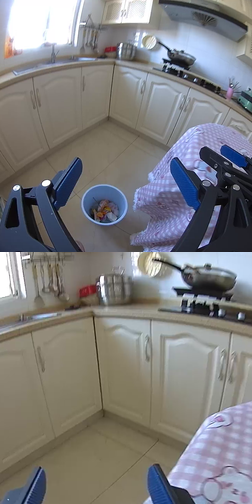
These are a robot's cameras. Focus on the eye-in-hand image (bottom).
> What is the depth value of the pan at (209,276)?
98.1 centimetres
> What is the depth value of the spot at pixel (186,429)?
114.8 centimetres
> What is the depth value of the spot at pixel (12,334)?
88.9 centimetres
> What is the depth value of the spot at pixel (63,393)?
122.1 centimetres
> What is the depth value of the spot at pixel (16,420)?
99.9 centimetres
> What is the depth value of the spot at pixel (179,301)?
147.8 centimetres
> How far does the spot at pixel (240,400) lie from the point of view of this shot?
89.2 centimetres
